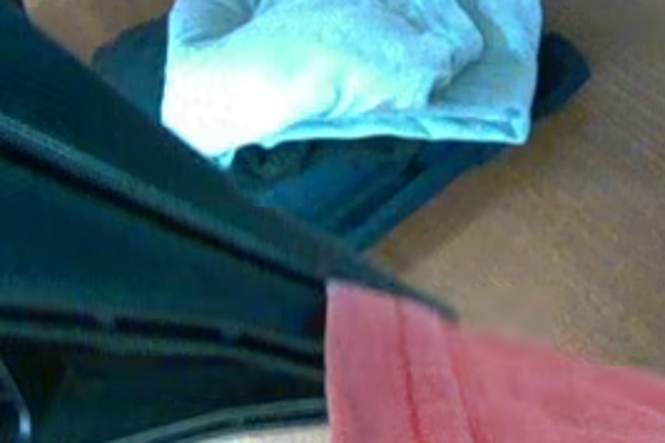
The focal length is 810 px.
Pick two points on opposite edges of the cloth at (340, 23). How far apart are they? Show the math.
Real span ≈ 21.4 cm
Edges: (171, 36), (539, 8)
Span in pixels = √((539 - 171)² + (36 - 8)²) = 369 px
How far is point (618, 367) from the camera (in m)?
0.402
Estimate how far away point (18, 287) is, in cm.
8.8
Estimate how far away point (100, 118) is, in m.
0.100
